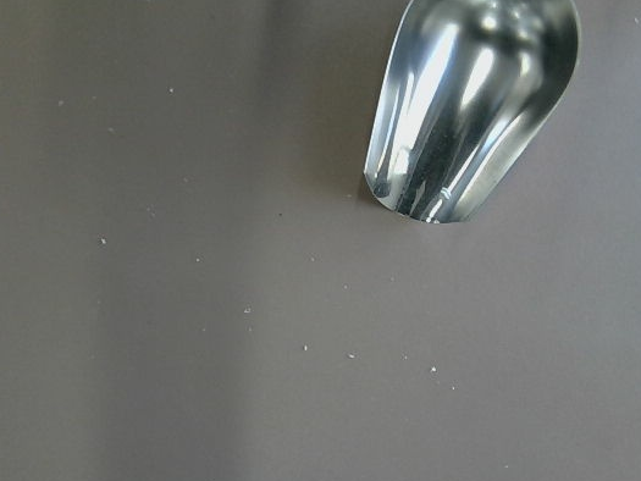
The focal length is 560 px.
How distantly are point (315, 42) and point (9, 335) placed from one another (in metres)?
0.26

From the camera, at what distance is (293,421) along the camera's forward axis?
1.154 ft

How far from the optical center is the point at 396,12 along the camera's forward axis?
0.33 metres

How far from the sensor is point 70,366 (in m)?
0.35

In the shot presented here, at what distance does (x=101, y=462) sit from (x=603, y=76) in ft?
1.27

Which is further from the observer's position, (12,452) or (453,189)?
(12,452)

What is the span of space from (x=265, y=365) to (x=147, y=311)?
3.11 inches

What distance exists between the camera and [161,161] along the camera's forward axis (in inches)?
13.42

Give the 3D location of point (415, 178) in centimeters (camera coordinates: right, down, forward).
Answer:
(5.5, -3.6, 32.5)

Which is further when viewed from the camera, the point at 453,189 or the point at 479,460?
the point at 479,460

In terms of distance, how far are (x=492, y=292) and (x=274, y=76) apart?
7.33 inches

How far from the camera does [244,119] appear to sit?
339 millimetres

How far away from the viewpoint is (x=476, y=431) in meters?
0.35

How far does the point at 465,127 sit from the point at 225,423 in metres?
0.23

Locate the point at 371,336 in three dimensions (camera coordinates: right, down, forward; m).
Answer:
(0.032, 0.059, 0.348)

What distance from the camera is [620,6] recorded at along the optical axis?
333mm

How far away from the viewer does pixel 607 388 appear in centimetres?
34.9

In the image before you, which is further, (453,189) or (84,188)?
(84,188)

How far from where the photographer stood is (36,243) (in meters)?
0.34

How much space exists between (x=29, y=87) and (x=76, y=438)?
0.21 metres

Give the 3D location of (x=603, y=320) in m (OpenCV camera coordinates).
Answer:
(0.177, 0.050, 0.346)
